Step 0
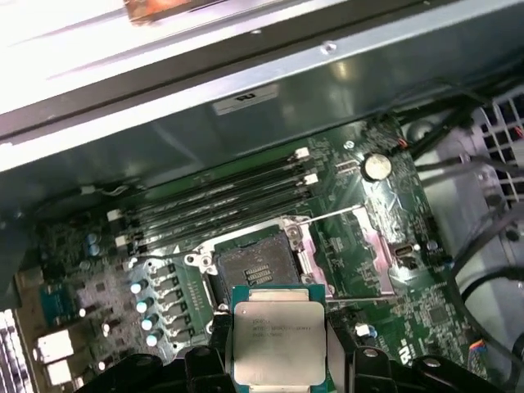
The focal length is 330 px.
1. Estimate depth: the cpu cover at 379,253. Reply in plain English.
Close to 9.8 inches.
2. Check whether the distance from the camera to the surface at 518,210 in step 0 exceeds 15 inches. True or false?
false
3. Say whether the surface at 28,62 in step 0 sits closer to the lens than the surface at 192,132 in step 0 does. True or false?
false
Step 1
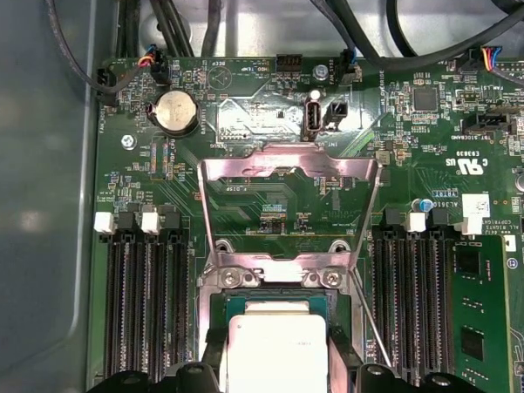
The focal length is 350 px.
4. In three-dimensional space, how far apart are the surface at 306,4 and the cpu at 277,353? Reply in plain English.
About 7.1 inches.
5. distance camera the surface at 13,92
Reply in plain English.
That's 4.5 inches.
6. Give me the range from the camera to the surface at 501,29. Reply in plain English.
Around 6.4 inches.
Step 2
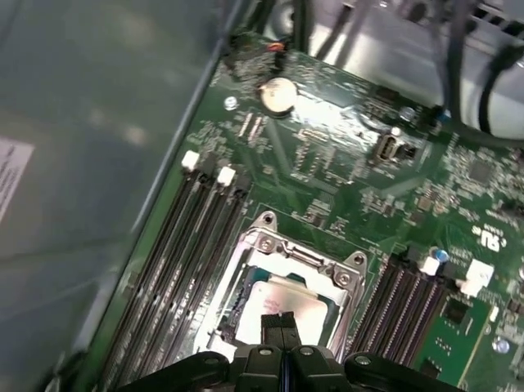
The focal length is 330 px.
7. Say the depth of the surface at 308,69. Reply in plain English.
Approximately 7.3 inches.
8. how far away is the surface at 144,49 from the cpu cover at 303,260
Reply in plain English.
About 4.9 inches.
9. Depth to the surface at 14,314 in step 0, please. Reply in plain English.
It's about 8.5 inches away.
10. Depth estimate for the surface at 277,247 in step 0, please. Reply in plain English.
Close to 9.8 inches.
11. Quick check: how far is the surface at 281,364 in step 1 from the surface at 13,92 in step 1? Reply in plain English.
Best guess: 5.6 inches.
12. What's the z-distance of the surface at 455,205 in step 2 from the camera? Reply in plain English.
Close to 7.2 inches.
